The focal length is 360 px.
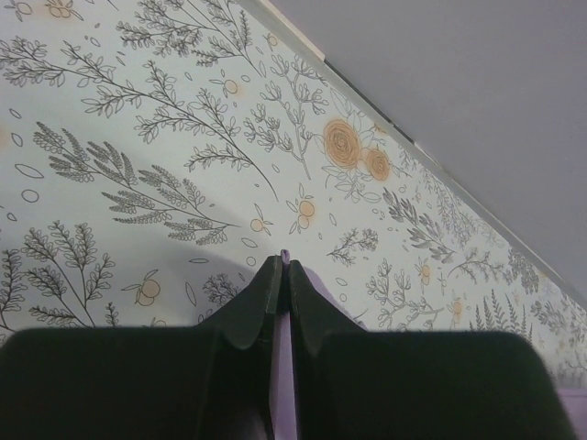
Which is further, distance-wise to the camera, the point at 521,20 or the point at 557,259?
the point at 557,259

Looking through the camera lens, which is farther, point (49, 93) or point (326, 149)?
point (326, 149)

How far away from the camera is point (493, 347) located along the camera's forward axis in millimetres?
31

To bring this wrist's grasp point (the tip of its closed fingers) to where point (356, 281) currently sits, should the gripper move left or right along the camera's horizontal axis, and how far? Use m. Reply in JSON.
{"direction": "right", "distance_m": 0.053}

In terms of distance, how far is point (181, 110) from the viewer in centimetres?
20.7

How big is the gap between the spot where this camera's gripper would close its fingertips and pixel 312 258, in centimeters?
10.0

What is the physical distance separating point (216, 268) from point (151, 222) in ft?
0.146

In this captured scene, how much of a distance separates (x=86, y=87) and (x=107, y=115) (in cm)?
1.6

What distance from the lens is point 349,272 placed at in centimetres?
26.6

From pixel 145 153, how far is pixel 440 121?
0.260 meters

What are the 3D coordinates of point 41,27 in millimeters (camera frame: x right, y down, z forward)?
(-118, -95, 172)

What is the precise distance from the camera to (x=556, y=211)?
392 millimetres

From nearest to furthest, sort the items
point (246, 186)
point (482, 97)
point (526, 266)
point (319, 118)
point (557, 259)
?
1. point (246, 186)
2. point (319, 118)
3. point (482, 97)
4. point (526, 266)
5. point (557, 259)

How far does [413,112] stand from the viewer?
1.056 feet

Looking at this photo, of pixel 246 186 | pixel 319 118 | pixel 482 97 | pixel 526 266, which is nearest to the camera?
pixel 246 186

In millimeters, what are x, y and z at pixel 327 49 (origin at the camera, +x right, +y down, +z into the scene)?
(34, -141, 289)

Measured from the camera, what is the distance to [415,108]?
0.318 meters

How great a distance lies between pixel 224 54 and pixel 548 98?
24.6 cm

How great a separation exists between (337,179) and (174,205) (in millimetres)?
125

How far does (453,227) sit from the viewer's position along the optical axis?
351 millimetres

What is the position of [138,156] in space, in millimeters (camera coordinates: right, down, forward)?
(-78, -36, 190)

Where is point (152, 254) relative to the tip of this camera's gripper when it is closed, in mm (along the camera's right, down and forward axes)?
(-69, -2, 38)

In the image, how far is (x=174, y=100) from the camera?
0.205m

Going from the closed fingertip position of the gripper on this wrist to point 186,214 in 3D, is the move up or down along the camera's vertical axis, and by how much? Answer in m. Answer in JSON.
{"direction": "up", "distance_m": 0.023}

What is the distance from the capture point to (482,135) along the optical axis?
32.7 cm

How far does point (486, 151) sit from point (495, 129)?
0.032 m

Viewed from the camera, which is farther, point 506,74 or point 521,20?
point 506,74
